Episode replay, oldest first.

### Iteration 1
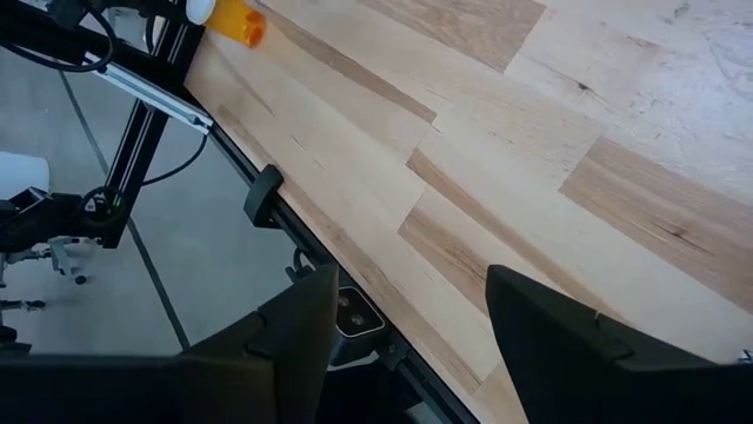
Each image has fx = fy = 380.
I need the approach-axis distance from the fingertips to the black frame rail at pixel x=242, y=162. 0.312m

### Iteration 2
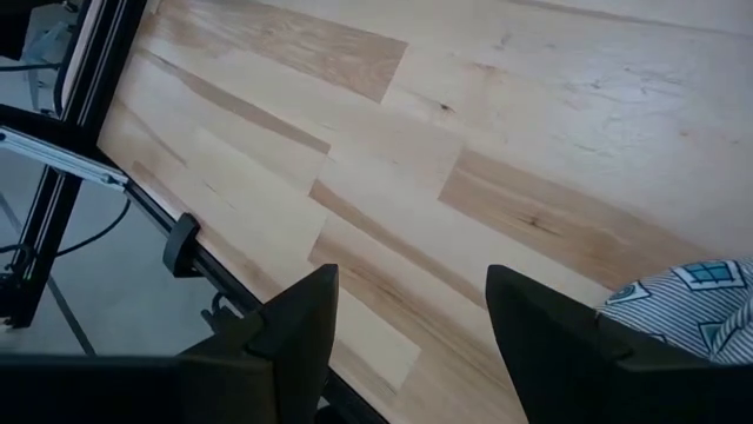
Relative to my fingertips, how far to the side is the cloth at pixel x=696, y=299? 0.113m right
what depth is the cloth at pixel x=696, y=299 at 0.146m
